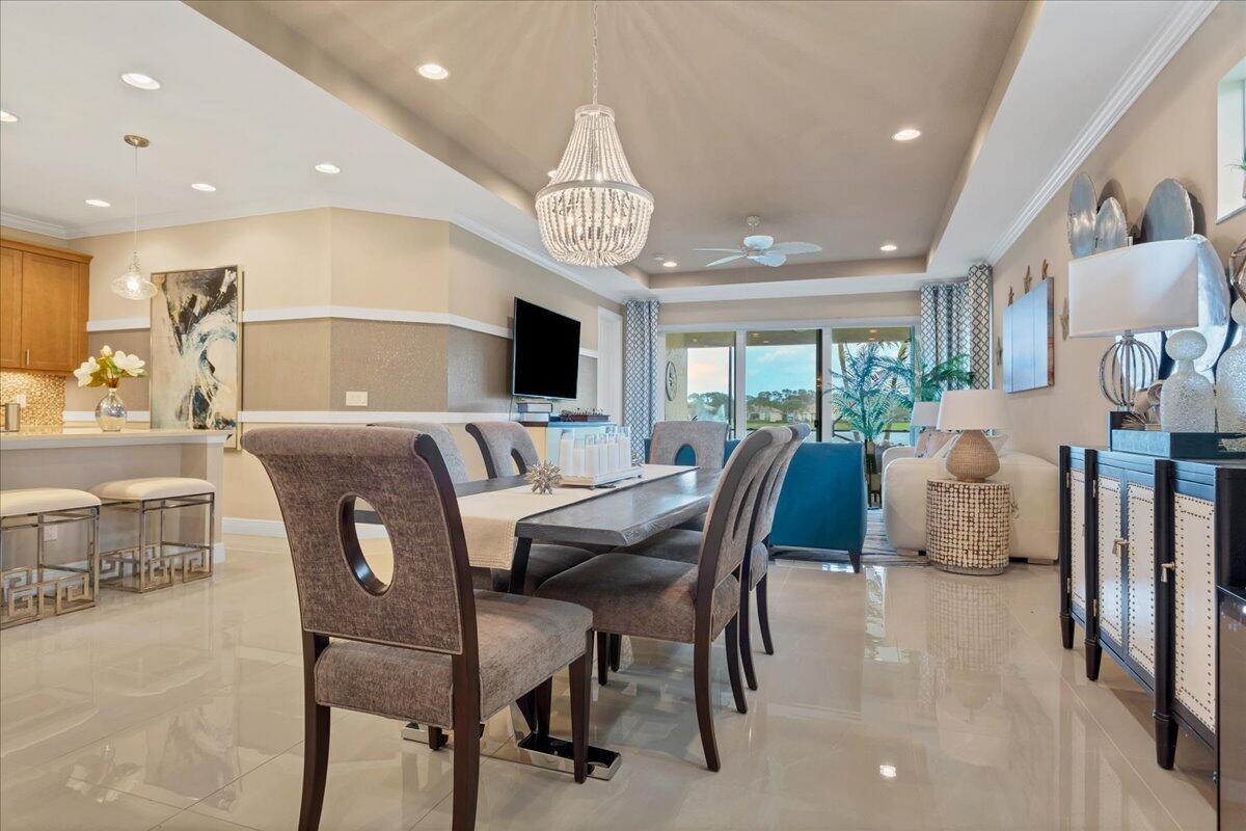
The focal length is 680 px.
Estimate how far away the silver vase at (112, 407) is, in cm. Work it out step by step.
Opposite edges: (110, 387), (110, 432)
Physical size ~ 25.9 cm
Size in pixels = 432 - 387 = 45 px
Depth = focal length * physical size / size in pixels = 680 * 25.9 / 45 = 391.4 cm
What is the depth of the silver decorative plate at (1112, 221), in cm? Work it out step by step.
Opposite edges: (1112, 196), (1112, 250)
Physical size ~ 25.9 cm
Size in pixels = 250 - 196 = 54 px
Depth = focal length * physical size / size in pixels = 680 * 25.9 / 54 = 326.1 cm
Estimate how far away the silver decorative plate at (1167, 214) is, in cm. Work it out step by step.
Opposite edges: (1167, 178), (1167, 240)
Physical size ~ 24.8 cm
Size in pixels = 240 - 178 = 62 px
Depth = focal length * physical size / size in pixels = 680 * 24.8 / 62 = 272.0 cm
